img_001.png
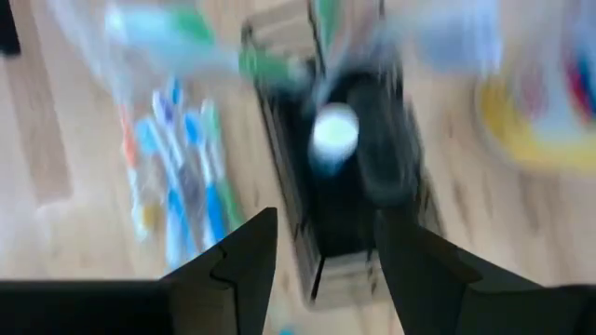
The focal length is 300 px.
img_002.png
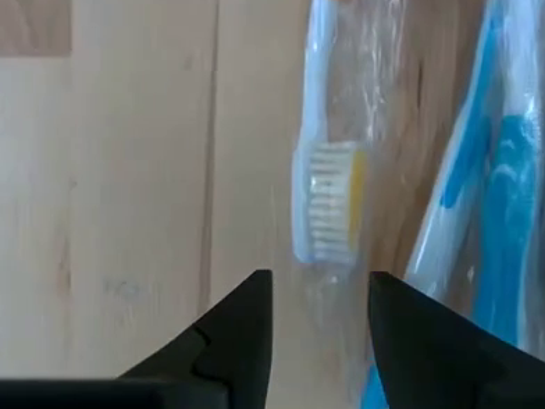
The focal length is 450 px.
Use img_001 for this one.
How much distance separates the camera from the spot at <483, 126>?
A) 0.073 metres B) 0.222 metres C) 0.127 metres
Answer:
B)
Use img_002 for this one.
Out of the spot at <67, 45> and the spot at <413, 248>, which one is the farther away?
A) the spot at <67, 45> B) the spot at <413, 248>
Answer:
A)
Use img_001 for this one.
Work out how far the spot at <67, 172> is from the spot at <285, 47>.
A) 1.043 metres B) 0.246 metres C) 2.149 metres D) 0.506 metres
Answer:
B)
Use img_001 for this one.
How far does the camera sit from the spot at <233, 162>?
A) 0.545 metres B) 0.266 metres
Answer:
B)
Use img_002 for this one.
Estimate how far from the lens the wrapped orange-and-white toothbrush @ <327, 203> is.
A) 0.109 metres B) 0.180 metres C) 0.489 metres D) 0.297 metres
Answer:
A)
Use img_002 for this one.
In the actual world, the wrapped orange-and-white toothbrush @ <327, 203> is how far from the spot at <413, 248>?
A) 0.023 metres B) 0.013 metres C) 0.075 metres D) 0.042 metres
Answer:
A)
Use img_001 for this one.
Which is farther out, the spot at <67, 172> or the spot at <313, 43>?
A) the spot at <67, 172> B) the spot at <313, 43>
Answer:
A)
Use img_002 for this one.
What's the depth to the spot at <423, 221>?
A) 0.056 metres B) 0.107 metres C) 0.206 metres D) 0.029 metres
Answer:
B)
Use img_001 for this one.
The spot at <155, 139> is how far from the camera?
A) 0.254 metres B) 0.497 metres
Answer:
A)
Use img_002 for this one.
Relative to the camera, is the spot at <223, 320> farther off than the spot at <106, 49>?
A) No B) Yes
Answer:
A)
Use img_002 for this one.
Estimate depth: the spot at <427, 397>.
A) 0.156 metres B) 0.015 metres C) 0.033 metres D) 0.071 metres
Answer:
D)
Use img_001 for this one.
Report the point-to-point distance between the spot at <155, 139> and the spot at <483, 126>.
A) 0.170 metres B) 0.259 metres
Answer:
B)
